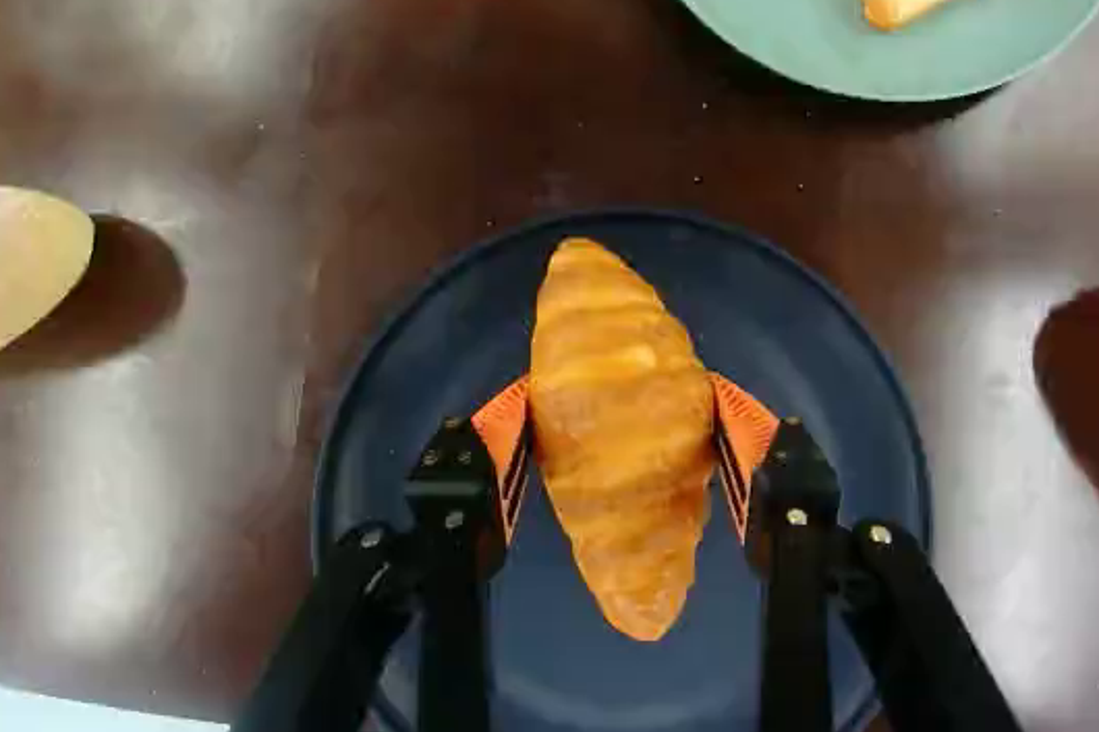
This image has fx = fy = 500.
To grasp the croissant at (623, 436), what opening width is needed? Around 5.8 cm
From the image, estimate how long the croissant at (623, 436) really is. Around 13.1 cm
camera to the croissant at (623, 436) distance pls Around 15.7 cm
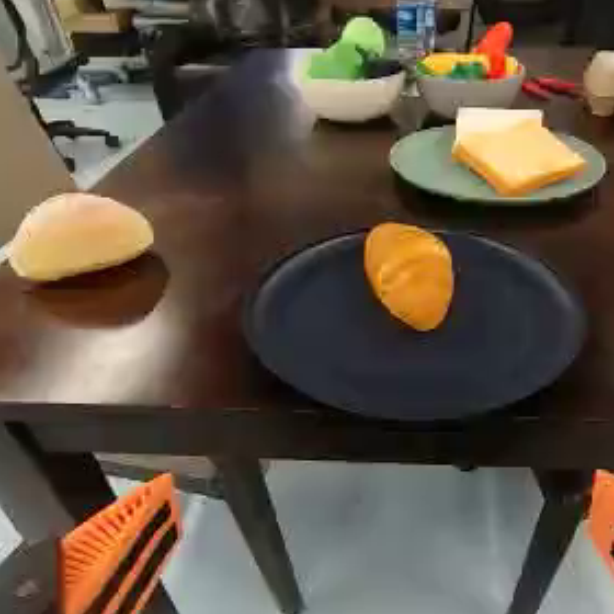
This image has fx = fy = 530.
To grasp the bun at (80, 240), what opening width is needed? Around 6.7 cm
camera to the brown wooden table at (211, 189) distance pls Around 60.7 cm
